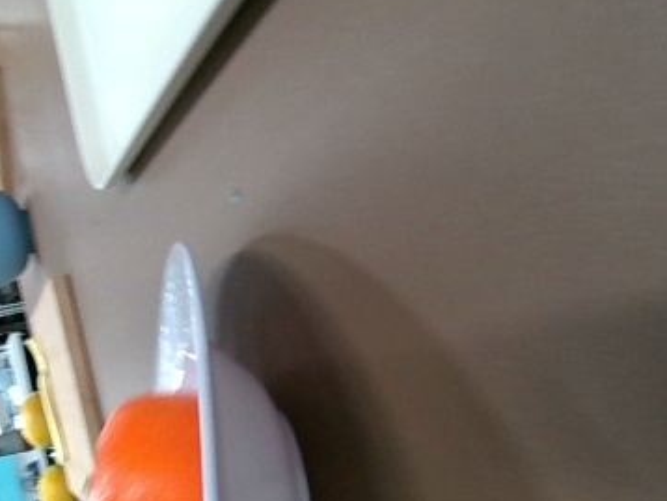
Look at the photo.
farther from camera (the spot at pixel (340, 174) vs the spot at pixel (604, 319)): spot at pixel (340, 174)
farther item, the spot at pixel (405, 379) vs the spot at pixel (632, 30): spot at pixel (405, 379)
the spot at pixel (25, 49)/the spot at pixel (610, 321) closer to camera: spot at pixel (610, 321)
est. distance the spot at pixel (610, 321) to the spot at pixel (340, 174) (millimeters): 88
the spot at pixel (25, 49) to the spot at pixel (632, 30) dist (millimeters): 660
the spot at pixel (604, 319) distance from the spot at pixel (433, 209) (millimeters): 48
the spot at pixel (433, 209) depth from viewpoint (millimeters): 159
